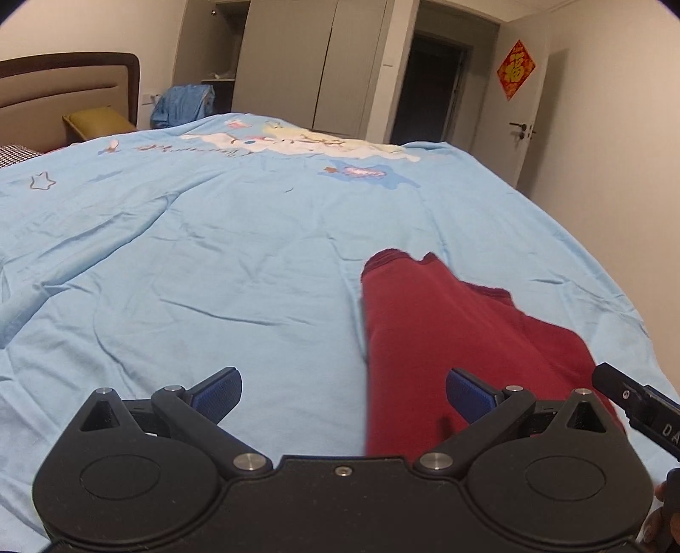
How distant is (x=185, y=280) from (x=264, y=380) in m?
0.149

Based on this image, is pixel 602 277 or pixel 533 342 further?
pixel 602 277

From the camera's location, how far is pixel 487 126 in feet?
7.502

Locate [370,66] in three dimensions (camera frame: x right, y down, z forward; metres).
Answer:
(0.223, -1.945, 2.266)

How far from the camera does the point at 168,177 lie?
562 millimetres

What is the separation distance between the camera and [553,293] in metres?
0.415

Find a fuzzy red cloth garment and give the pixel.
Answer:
(442,336)

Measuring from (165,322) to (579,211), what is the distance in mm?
2240

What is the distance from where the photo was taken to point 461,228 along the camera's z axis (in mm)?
561

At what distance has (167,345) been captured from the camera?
0.221 meters

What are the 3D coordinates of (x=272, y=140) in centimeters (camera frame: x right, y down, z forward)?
(-29.6, -60.6, 116.1)

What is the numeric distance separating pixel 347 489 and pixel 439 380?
0.532 feet

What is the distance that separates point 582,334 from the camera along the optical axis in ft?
1.113

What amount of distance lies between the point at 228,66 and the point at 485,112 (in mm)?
2714

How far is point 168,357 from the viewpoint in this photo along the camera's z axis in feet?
0.695

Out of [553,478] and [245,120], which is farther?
[245,120]

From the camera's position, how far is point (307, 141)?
1.215 metres

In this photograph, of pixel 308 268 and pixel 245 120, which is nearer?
pixel 308 268
